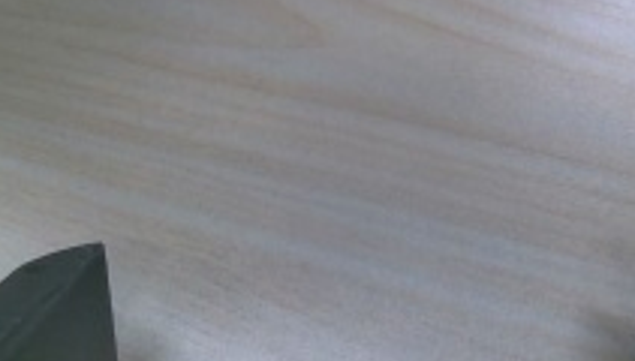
(1) Depth reading at point (422,266)?
Solution: about 110 millimetres
(2) Which sits in front relative to the camera, point (136,52) or point (275,305)?
Solution: point (275,305)
(3) Could you estimate how far point (76,350) is from the camera?
Solution: about 77 millimetres
